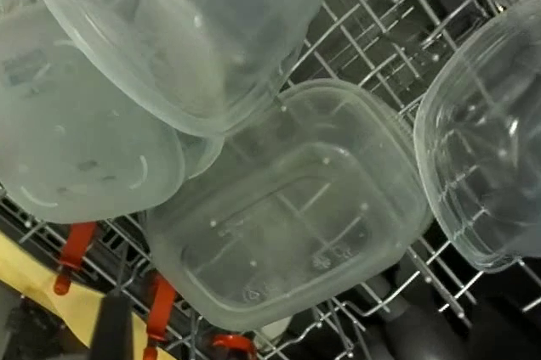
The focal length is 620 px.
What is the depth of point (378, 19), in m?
0.444
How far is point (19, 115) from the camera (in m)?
0.385
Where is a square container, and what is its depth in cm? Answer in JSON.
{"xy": [297, 219], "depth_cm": 42.0}
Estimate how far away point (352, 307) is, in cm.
57.2
